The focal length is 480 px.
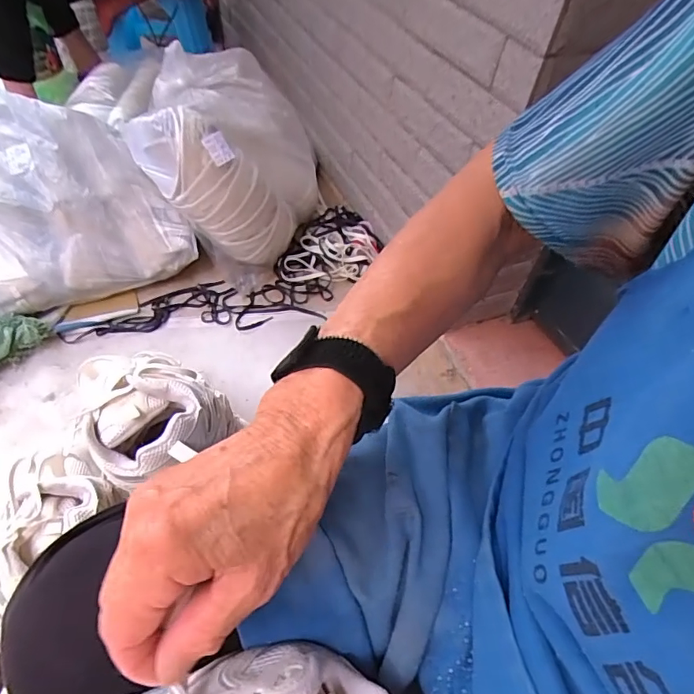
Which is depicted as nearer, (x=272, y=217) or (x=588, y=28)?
(x=588, y=28)

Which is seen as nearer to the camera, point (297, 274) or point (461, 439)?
point (461, 439)

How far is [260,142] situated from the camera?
0.991 meters

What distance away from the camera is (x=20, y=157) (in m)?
0.861

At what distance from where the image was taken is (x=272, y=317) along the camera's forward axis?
37.55 inches

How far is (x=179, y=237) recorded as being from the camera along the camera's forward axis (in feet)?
3.140

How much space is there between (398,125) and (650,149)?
72.2 cm

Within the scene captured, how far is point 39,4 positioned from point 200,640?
71.17 inches

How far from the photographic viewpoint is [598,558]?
0.195m

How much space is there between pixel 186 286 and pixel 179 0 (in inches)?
37.45

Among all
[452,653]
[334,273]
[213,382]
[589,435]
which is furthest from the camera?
[334,273]

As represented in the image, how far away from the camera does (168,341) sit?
35.02 inches

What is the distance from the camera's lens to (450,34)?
0.696 m

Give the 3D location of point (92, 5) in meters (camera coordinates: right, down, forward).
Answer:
(-0.807, -1.073, 1.517)

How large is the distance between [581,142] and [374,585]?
0.253m

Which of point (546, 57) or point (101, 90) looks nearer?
point (546, 57)

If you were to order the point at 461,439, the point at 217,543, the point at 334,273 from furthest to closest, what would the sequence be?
the point at 334,273, the point at 461,439, the point at 217,543

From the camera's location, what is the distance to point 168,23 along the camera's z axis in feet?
5.338

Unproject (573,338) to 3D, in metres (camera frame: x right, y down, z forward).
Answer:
(0.404, -0.013, 0.898)

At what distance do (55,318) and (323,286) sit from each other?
0.536 m

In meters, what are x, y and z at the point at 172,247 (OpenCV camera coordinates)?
(-0.351, -0.197, 0.950)

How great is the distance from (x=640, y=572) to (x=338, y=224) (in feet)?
3.321

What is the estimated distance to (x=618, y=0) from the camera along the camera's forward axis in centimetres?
55.7
